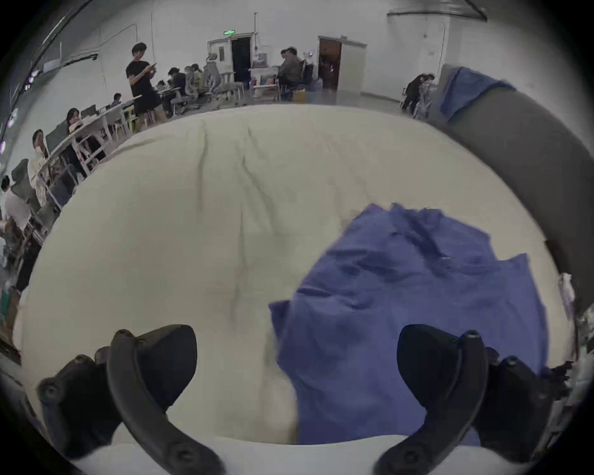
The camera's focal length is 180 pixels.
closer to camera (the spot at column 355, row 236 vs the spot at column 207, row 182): the spot at column 355, row 236
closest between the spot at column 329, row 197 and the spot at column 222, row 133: the spot at column 329, row 197
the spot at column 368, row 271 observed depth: 19.5 centimeters
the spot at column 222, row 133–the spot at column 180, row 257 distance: 44.6 centimeters
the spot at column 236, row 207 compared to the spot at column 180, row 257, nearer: the spot at column 180, row 257
